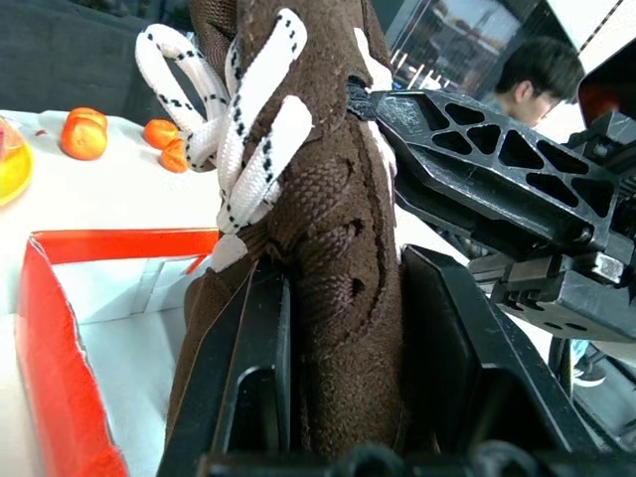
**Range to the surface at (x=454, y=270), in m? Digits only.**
0.073

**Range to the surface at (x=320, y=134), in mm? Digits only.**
74

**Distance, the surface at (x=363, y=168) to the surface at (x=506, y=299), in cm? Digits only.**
7.1

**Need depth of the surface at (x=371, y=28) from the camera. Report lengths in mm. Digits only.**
111

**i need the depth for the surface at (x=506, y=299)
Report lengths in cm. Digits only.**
11.8

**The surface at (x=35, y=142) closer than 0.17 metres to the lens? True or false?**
false

